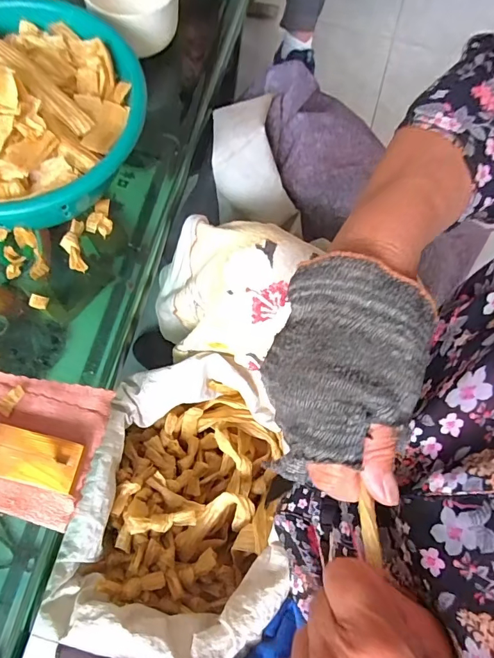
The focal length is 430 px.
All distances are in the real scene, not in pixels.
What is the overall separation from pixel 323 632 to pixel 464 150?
0.260 m

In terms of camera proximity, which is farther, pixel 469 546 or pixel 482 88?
pixel 482 88

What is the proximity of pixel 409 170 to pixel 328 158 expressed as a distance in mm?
434

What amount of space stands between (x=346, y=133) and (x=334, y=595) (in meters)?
0.655

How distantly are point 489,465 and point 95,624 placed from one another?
0.378 meters

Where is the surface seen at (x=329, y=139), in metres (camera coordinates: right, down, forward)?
(0.107, -0.249, 0.676)

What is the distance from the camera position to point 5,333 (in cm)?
68.3

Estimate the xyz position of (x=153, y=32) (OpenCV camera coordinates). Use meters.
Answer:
(-0.117, -0.339, 0.578)

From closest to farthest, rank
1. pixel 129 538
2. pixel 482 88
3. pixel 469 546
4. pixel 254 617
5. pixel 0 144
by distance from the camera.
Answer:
pixel 469 546 → pixel 482 88 → pixel 254 617 → pixel 0 144 → pixel 129 538

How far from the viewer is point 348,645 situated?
0.491ft

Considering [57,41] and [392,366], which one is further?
[57,41]

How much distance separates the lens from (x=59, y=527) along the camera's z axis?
0.346m

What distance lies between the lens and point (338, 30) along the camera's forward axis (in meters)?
1.405

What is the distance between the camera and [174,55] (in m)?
1.236

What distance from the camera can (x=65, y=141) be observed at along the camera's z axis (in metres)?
0.434

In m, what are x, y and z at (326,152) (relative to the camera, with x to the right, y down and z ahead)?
(0.103, -0.230, 0.667)

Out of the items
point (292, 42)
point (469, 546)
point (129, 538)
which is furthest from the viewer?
point (292, 42)

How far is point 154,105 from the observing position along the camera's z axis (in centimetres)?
129.0

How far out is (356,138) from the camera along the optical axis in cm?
70.6

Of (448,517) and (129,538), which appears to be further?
(129,538)

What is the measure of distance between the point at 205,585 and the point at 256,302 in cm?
33.7

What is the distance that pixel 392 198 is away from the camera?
244 millimetres

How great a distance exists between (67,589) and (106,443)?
16.3 centimetres
